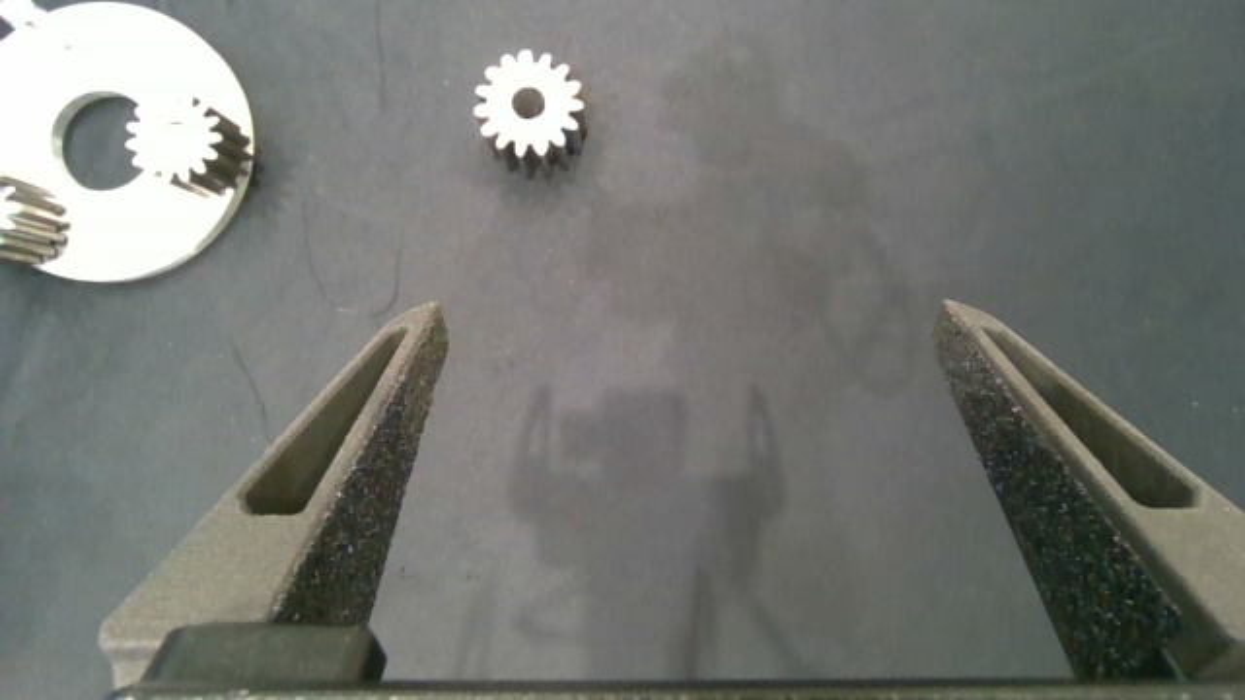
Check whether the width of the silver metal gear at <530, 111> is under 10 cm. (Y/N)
Y

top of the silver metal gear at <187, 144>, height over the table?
3.8 cm

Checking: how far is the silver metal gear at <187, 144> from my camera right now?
27.7 cm

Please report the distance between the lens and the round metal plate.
30.5 cm

